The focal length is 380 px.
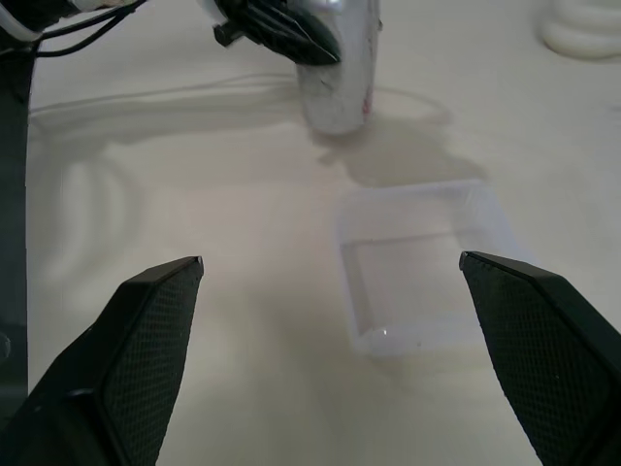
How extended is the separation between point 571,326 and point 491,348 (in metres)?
0.028

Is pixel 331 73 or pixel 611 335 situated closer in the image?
pixel 611 335

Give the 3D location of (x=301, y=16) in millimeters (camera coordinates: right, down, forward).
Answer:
(-3, -127, 222)

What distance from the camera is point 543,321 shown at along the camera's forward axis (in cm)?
6.9

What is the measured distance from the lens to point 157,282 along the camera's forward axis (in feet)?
0.251

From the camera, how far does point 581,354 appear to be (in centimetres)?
6.0

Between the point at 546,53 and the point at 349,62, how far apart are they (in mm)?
302

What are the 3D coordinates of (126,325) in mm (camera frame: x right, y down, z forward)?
(-30, 16, 64)

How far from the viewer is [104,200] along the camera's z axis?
1.028ft

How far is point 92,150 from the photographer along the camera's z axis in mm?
350

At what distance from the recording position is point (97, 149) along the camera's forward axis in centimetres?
35.1

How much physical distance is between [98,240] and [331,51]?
0.215m

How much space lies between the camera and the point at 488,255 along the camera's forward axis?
0.317 feet

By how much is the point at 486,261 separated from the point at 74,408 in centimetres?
8.8

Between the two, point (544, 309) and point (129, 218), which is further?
point (129, 218)

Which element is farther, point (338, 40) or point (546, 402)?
point (338, 40)

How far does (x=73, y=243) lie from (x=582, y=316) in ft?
1.031

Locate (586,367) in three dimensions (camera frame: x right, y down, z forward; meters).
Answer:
(0.044, 0.021, 0.059)

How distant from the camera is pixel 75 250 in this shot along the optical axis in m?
0.281

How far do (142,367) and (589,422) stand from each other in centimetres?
7.3

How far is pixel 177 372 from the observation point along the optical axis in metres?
0.081
